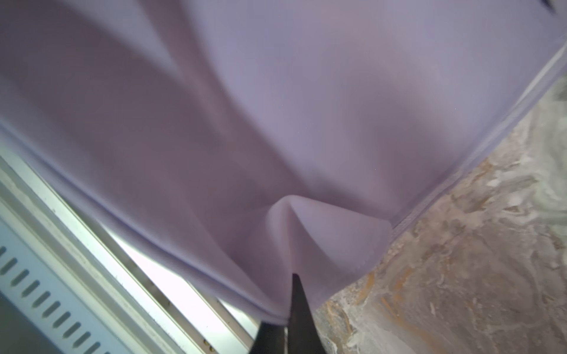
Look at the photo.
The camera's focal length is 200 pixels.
Q: Estimate how far from the lens the surface at x=505, y=259 is. Reply in plain English.
A: 17.1 centimeters.
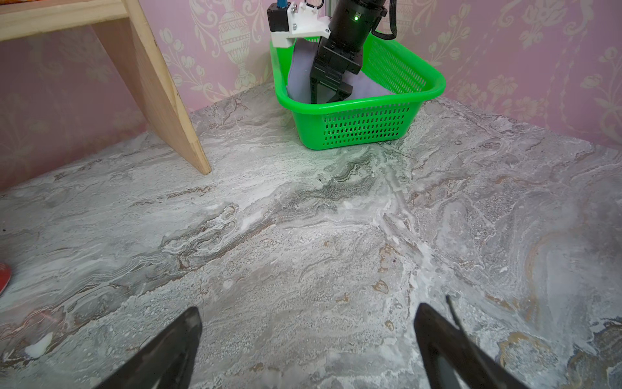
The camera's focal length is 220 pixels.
Q: Estimate how far from the lens the surface at x=291, y=303 is. Reply in plain English.
A: 22.5 centimeters.
